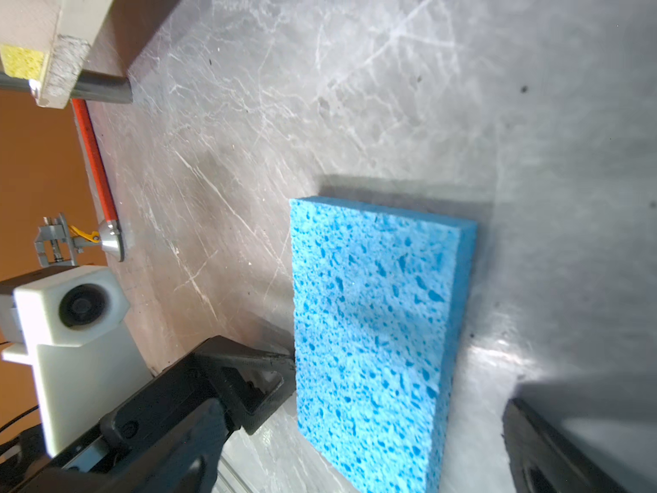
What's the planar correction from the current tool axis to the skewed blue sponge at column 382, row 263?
6 mm to the right and 38 mm up.
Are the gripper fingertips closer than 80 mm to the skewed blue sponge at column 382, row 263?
Yes.
